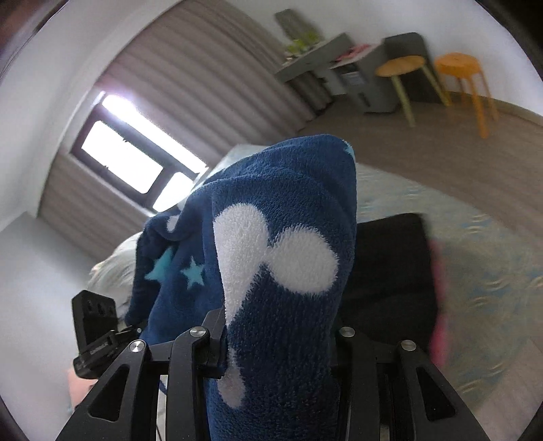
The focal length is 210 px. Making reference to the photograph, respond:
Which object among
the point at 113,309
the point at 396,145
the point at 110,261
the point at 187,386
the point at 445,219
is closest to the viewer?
the point at 187,386

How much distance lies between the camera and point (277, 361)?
67mm

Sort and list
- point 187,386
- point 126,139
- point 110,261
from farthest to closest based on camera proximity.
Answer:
point 126,139 → point 110,261 → point 187,386

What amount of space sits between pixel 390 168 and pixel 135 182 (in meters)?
2.622

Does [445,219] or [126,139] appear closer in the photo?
[445,219]

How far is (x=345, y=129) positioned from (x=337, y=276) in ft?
7.076

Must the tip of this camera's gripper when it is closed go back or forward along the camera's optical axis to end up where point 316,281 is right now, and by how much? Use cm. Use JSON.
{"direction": "back", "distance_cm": 5.2}

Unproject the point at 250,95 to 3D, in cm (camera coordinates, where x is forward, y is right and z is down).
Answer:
(202.9, -25.7, -164.2)

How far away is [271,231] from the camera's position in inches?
3.20

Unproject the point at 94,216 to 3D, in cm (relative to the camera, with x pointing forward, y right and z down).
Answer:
(179.7, -209.9, -22.6)

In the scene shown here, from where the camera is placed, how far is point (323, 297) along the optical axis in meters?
0.076

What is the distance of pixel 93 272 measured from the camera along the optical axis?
97.6cm

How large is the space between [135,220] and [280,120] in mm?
2109

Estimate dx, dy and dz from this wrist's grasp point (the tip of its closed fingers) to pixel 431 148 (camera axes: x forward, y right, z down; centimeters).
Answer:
(86.2, 104.6, -61.7)

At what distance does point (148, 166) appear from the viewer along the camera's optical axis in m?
2.104

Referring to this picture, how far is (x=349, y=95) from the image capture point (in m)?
1.608

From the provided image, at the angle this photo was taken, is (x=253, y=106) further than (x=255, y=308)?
Yes

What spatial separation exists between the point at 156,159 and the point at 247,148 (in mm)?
1560

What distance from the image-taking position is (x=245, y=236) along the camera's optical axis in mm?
83

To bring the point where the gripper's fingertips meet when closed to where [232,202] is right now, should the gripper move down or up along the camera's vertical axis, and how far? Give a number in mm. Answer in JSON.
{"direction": "up", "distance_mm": 52}

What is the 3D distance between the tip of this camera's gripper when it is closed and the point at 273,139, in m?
2.551

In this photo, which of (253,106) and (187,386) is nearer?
(187,386)

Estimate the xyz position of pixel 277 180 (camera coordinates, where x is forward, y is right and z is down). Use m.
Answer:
(0.088, 0.002, -0.024)

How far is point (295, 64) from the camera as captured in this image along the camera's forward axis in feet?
5.298

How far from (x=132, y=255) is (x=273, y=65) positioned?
8.260 ft

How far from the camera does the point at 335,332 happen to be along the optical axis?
0.083 metres

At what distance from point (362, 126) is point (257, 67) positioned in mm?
1437
